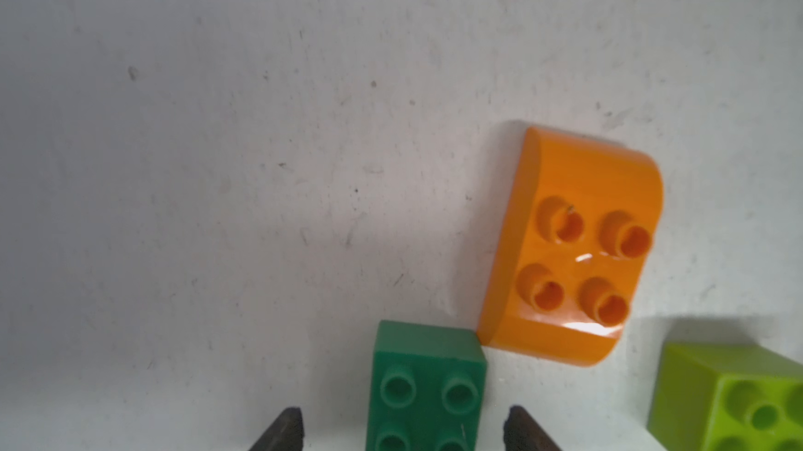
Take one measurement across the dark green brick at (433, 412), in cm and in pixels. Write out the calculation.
Actual size ≈ 3.0 cm
Edges: (369, 407), (479, 416)
Apparent size = √((479 - 369)² + (416 - 407)²) = 110 px
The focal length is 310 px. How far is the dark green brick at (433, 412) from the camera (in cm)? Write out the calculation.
Depth = focal length × actual size / apparent size = 310 × 3.0 / 110 = 8.5 cm
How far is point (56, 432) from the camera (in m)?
0.11
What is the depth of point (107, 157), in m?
0.10
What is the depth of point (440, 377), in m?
0.08
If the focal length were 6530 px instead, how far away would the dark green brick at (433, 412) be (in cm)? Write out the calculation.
Depth = focal length × actual size / apparent size = 6530 × 3.0 / 110 = 178.1 cm
